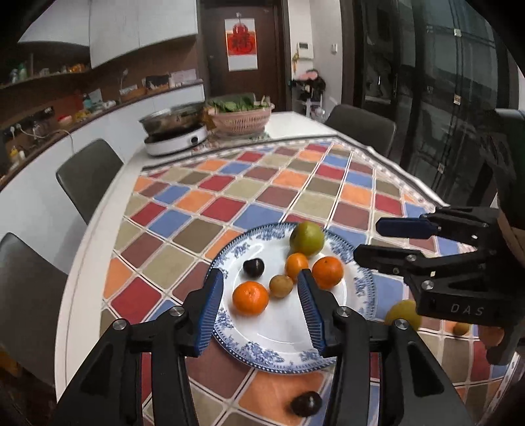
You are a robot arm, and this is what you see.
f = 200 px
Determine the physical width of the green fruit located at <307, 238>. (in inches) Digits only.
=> 1.8
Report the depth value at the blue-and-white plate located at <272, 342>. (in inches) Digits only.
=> 7.4
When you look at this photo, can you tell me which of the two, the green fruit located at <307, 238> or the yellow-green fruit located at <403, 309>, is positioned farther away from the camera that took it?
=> green fruit
